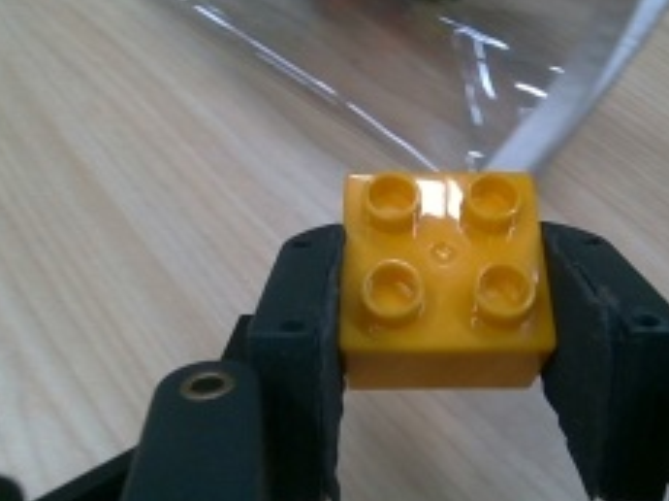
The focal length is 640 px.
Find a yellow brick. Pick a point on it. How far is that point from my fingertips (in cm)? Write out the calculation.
Where the fingertips would meet: pixel (439, 267), depth ≈ 11.2 cm
Yellow brick: pixel (443, 298), depth ≈ 8.1 cm
Forward = object depth - fingertip depth = 8.1 - 11.2 = -3.1 cm
Right of the fingertips ≈ -0.2 cm
Down from the fingertips ≈ 0.2 cm
Distance = √(forward² + right² + down²) = √((-3.1)² + (-0.2)² + 0.2²) = 3.1 cm
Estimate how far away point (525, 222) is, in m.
0.088
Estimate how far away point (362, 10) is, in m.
0.214
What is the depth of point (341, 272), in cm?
8.3
